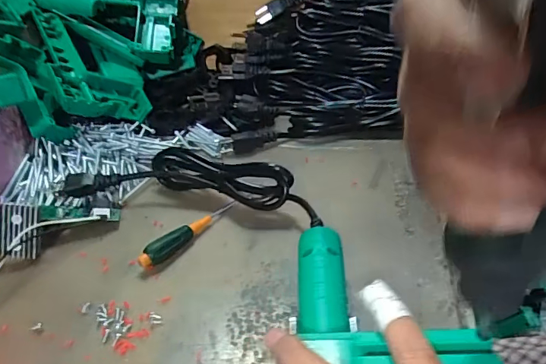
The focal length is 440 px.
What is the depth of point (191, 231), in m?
0.38
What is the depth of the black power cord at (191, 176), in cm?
42.2
